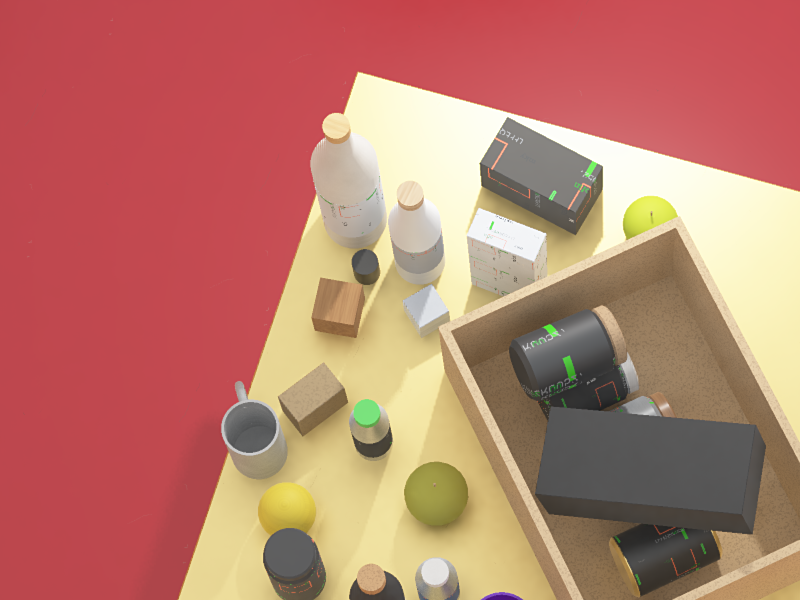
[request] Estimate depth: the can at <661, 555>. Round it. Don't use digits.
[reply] Three hundred thirty-seven centimetres
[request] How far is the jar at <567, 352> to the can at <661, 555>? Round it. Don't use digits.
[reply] Twenty-five centimetres
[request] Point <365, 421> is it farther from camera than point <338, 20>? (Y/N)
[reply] N
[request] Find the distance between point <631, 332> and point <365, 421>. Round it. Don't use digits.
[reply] Thirty-six centimetres
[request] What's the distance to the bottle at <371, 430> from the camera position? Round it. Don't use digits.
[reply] Three hundred forty centimetres
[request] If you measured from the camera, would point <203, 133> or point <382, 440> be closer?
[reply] Point <382, 440>
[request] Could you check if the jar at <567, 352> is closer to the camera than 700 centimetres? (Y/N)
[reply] Y
